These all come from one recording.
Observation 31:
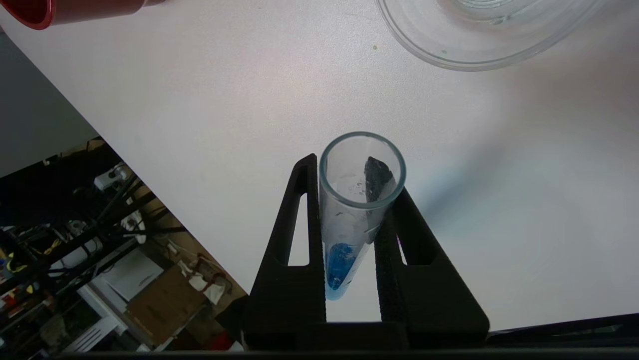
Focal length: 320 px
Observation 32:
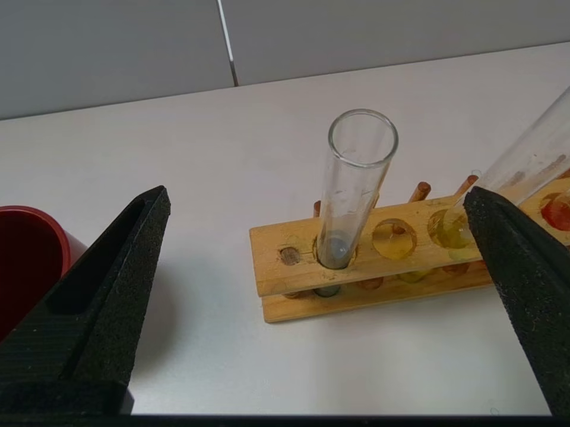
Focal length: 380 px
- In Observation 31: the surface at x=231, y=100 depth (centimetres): 27.7
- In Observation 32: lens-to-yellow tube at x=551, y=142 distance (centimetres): 11.6
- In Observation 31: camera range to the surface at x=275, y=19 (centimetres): 21.9
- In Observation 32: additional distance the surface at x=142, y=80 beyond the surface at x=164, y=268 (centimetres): 5.2
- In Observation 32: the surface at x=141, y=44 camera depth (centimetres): 30.5
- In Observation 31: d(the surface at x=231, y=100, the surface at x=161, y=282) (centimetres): 238.8
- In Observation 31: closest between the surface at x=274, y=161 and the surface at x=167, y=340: surface at x=274, y=161
